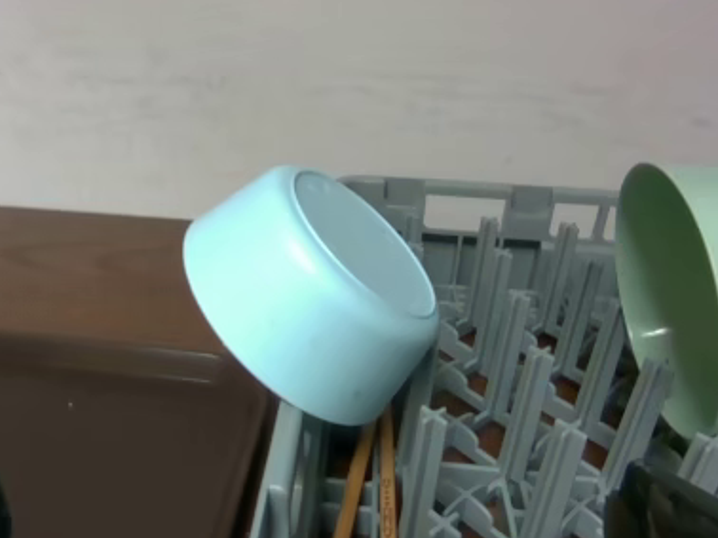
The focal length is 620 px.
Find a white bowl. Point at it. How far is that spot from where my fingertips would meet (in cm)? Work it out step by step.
Where the fingertips would meet: at (297, 520), depth ≈ 9.5 cm
White bowl: at (310, 286), depth ≈ 21.5 cm
Ahead = object depth − fingertip depth = 21.5 − 9.5 = 12.0 cm
Right of the fingertips ≈ 0.4 cm
Down from the fingertips ≈ -3.8 cm
Distance = √(ahead² + right² + down²) = √(12.0² + 0.4² + (-3.8)²) = 12.6 cm
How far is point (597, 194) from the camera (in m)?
0.44
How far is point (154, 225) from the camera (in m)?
0.62
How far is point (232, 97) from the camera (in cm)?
57.0
